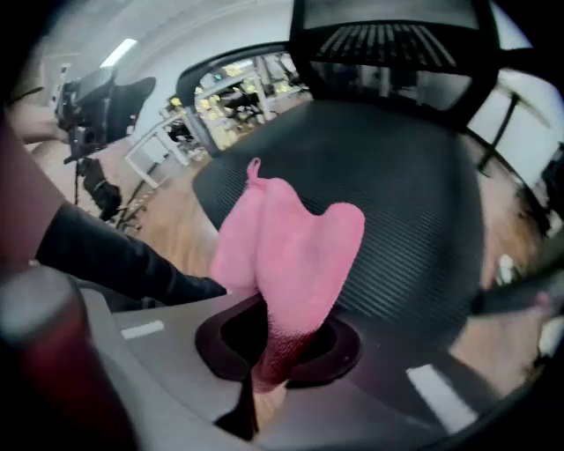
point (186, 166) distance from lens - 162.7cm
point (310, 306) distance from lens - 6.6cm
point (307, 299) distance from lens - 6.7cm
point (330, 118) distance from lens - 22.1cm
